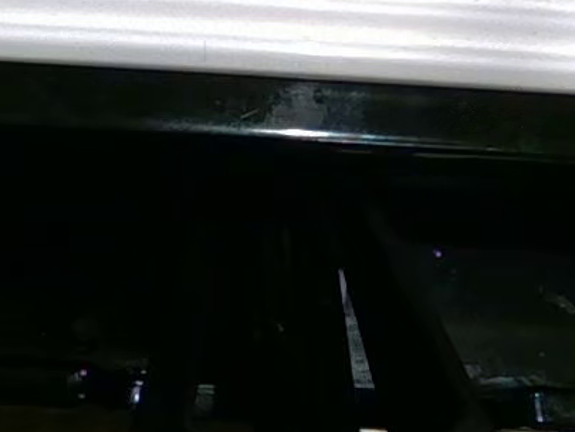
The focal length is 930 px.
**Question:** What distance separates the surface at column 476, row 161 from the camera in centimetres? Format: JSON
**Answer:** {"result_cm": 9.3}

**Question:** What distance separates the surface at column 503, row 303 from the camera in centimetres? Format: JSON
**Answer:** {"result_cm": 15.4}

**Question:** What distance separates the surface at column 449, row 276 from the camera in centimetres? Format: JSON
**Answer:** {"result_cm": 15.4}

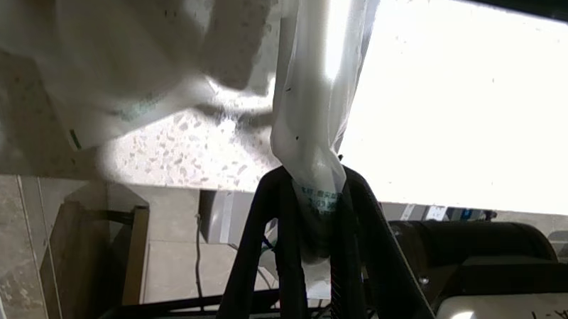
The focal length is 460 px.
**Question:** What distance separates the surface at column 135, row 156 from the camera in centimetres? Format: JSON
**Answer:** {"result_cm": 22.7}

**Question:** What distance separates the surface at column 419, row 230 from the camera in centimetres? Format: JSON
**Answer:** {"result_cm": 50.7}

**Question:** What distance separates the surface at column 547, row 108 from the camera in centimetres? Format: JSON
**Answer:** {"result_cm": 24.6}

